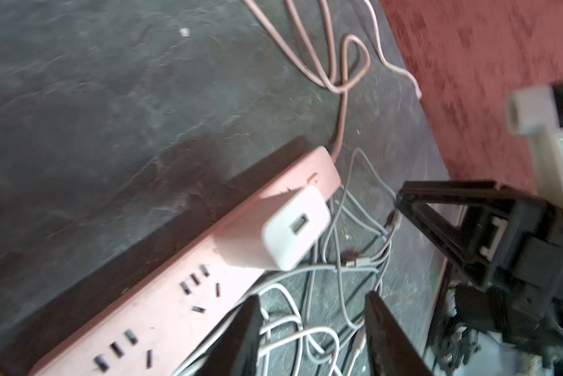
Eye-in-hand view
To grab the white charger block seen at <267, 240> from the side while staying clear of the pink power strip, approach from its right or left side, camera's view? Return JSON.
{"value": "right"}
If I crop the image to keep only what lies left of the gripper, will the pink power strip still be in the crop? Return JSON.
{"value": "yes"}
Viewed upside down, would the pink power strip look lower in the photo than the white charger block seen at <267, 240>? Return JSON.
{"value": "no"}
